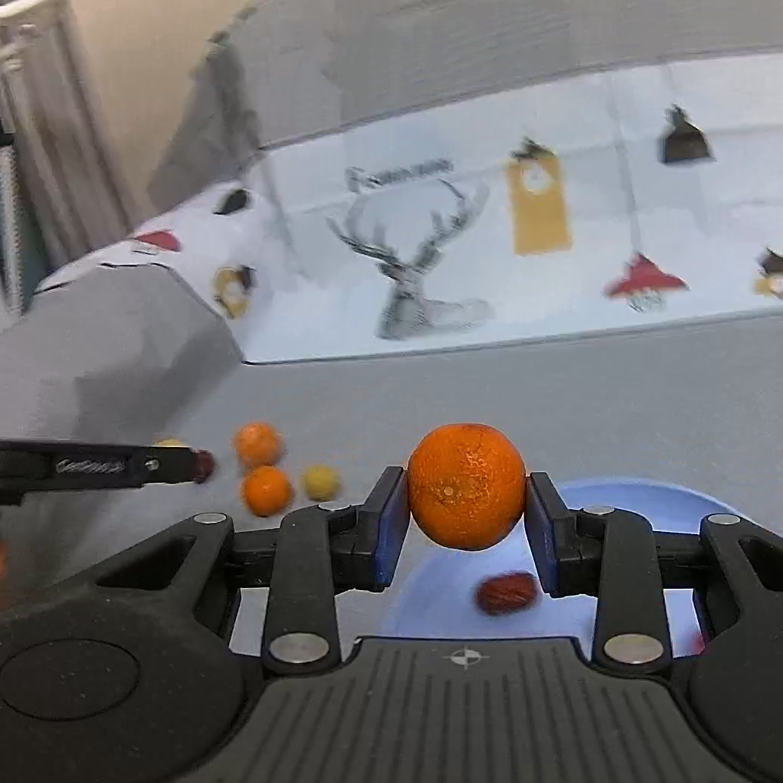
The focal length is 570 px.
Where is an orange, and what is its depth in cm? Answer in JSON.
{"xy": [466, 484], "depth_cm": 13.1}
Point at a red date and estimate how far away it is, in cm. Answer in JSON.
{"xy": [507, 594], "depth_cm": 27.0}
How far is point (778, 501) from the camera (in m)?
0.28
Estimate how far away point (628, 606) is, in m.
0.07
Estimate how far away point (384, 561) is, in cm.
9.9
